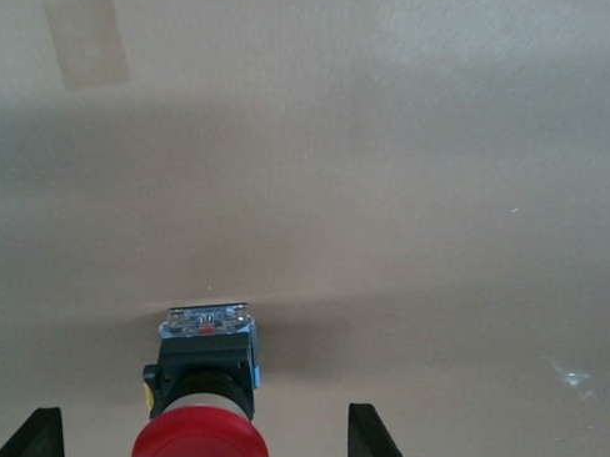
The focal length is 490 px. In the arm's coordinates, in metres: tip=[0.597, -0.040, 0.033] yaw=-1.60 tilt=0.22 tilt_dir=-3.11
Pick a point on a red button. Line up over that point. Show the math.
Red button: pixel (201, 441)
Spot straight below the gripper: (208, 416)
Gap right in the picture ≈ 0.000 m
Gap up in the picture ≈ 0.014 m, after correcting for the viewing angle (in raw pixels, the point is below the landing spot)
Picture right, in the arm's axes = (cos(yaw), sin(yaw)) = (cos(-1.60), sin(-1.60)) = (-0.029, -1.000)
Picture up, in the arm's axes = (-sin(yaw), cos(yaw)) = (1.000, -0.029)
Move = gap right × picture right + gap up × picture up = 0.000 × (-0.029, -1.000) + 0.014 × (1.000, -0.029) = (0.014, 0.000) m
Target = tip + move = (0.597, -0.040) + (0.014, 0.000) = (0.611, -0.040) m
Length of the move = √(0.014² + 0.000²) = 0.014 m
Lined up already (within 0.02 m)? 0.014 < 0.02, so yes
